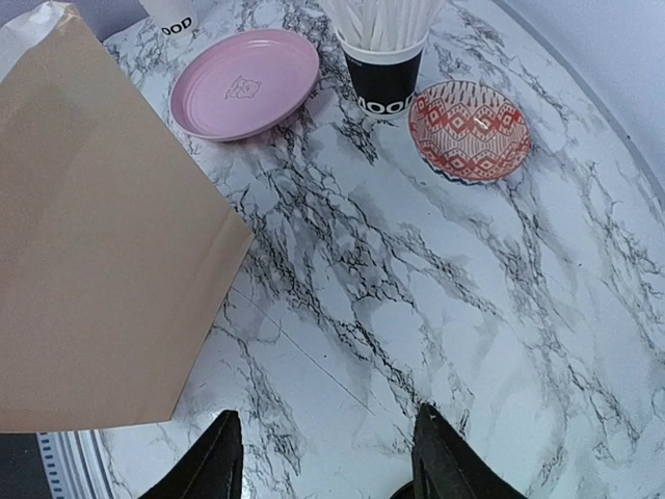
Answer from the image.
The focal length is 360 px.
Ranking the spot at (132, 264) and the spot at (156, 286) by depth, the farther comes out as the spot at (156, 286).
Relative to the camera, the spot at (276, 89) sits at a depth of 41.1 cm.
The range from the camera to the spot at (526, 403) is 26.1 cm.
